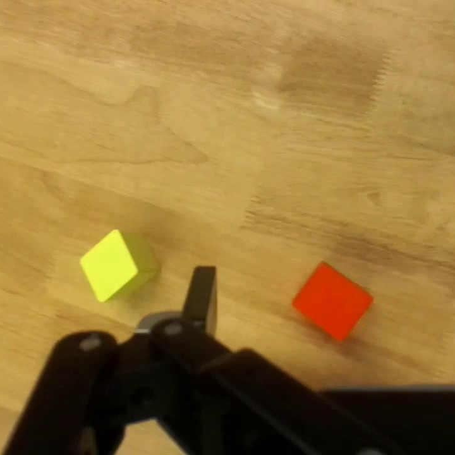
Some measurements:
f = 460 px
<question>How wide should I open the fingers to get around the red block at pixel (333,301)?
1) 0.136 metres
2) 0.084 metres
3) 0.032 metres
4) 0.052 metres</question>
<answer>3</answer>
